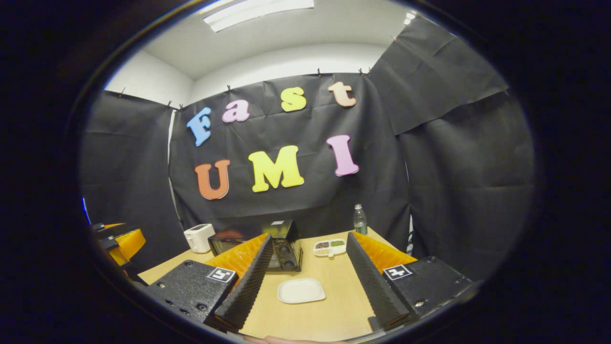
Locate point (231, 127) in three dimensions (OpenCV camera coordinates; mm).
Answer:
(-592, -426, 1054)

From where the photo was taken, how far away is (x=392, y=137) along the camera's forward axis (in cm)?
101.6

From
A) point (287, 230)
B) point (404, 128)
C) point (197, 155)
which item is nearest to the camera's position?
point (287, 230)

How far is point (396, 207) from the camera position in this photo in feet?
3.192

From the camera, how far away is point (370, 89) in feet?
3.497

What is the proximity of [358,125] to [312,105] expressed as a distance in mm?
396

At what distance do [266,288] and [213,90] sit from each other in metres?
1.793

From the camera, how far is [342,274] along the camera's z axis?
43.9cm

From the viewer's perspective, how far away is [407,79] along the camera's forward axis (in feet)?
2.109

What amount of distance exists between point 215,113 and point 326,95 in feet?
3.166

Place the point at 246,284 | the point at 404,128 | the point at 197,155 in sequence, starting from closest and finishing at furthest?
the point at 246,284
the point at 404,128
the point at 197,155

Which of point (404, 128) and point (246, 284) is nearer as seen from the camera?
point (246, 284)

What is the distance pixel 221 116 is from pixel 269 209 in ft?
3.110

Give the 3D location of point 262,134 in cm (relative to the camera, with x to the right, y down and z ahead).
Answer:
(-32.3, -34.1, 106.1)

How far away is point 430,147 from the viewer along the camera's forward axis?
680 mm

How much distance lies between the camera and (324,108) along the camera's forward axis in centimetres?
106.2

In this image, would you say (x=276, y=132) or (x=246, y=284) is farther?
(x=276, y=132)

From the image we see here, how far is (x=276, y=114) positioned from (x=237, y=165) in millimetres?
523

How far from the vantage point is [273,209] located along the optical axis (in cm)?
99.7

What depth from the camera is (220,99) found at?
1.058 metres

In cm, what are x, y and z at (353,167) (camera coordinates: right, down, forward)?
(32.5, -6.1, 101.4)

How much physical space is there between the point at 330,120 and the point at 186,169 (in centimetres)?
125.9
